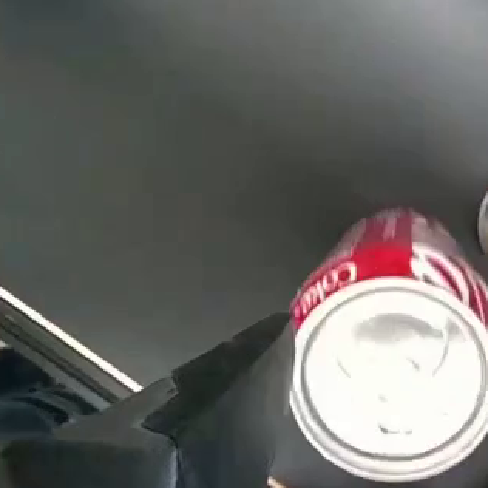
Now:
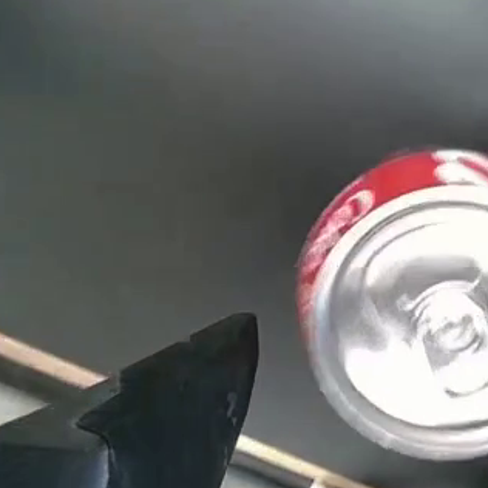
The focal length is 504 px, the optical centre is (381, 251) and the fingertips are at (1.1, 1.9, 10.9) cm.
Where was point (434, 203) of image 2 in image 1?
[401, 288]
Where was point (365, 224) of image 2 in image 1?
[346, 293]
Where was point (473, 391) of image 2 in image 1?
[400, 432]
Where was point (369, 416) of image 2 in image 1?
[321, 432]
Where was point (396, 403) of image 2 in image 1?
[341, 428]
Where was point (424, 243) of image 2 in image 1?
[387, 315]
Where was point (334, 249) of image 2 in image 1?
[319, 306]
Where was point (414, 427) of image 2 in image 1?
[352, 449]
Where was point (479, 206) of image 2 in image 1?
[434, 298]
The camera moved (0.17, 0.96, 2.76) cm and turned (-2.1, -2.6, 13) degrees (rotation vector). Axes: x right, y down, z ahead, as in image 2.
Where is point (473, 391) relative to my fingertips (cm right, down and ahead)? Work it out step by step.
Same point in image 1: (400, 432)
Lens distortion: small
Corrected for the turn = (400, 432) rotated by (2.1, 2.6, -13) degrees = (460, 401)
Parallax in x = 460 − 473 = -13 px
Pixels from centre = 460 − 381 = 79 px
Depth = (focal length × move right − pixels from centre × move ahead) ÷ parallax = (504 × 0.17 − 79 × 2.76) ÷ (-13) = (85.68 − 218.04) ÷ (-13) = -132.36 ÷ (-13) = 10.2 cm
Right of the camera = (x − centre x) × depth ÷ focal length = (473 − 381) × 10.2 ÷ 504 = 1.9 cm
Down from the camera = (y − centre y) × depth ÷ focal length = (391 − 251) × 10.2 ÷ 504 = 2.8 cm
Offset = (right, down, depth) − fingertips = (1.9, 2.8, 10.2) − (1.1, 1.9, 10.9) = (0.8, 0.9, -0.7) cm
Between the fingers? yes
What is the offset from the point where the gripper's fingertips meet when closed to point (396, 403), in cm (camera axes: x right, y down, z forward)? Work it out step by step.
Same point in image 1: (341, 428)
Lens distortion: small
Corrected for the turn = (341, 428) rotated by (2.1, 2.6, -13) degrees = (402, 409)
Parallax in x = 402 − 396 = 6 px, too small to triangulate
Depth by eye ≈ 10.1 cm
Right of the camera = (x − centre x) × depth ÷ focal length = (396 − 381) × 10.1 ÷ 504 = 0.3 cm
Down from the camera = (y − centre y) × depth ÷ focal length = (403 − 251) × 10.1 ÷ 504 = 3.0 cm
Offset = (right, down, depth) − fingertips = (0.3, 3.0, 10.1) − (1.1, 1.9, 10.9) = (-0.8, 1.1, -0.8) cm
Between the fingers? yes
